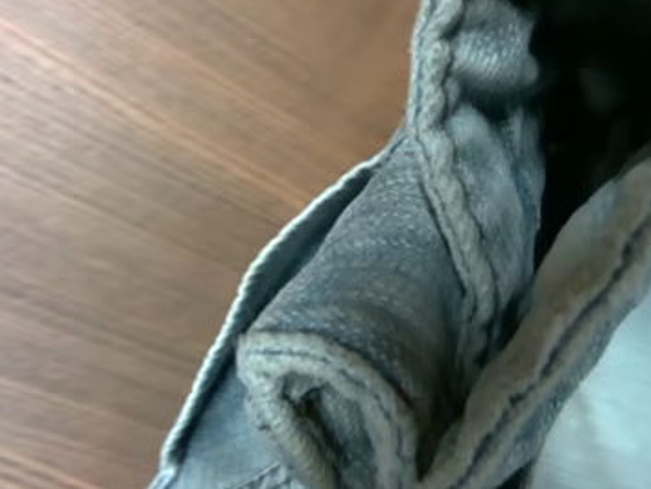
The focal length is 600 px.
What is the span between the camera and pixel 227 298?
0.243 metres

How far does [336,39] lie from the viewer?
0.806ft

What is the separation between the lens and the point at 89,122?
0.767 ft

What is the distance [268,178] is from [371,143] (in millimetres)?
44

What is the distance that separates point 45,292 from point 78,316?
0.045ft

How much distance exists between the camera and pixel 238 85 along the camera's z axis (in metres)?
0.241

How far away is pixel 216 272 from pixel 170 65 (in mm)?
79

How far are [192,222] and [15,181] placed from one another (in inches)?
2.37

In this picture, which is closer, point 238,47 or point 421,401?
point 421,401

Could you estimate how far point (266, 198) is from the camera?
0.244m

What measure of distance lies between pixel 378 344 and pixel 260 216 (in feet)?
0.569

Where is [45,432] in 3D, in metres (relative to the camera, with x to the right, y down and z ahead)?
(-0.100, 0.069, 0.235)

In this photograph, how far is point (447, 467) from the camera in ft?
0.222

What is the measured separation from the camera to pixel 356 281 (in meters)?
0.083

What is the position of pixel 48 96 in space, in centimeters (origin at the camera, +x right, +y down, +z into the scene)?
(-9.6, -5.2, 23.2)

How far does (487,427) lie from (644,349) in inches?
9.45

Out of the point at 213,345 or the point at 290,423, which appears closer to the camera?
the point at 290,423

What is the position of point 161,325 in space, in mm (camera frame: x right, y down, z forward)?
(-61, 31, 240)

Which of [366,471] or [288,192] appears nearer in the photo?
[366,471]

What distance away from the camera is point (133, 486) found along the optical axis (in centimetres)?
24.0

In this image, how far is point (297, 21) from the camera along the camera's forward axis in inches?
9.58
